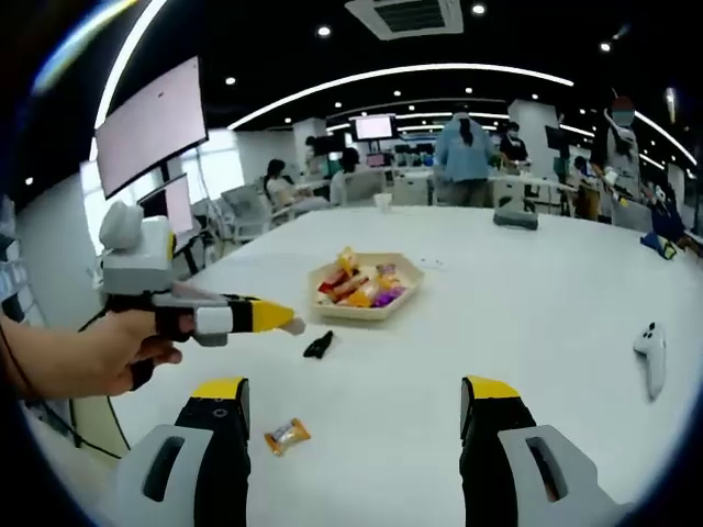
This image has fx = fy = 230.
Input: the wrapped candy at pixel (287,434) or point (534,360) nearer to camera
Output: The wrapped candy at pixel (287,434) is closest.
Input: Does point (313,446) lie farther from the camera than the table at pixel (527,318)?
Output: nope
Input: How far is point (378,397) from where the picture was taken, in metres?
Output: Somewhere near 0.222 metres.
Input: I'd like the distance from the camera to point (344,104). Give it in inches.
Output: It's roughly 174.7 inches from the lens.
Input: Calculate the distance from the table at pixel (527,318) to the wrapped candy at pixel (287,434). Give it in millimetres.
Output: Best guess: 352 millimetres.
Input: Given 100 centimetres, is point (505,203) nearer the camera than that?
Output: yep
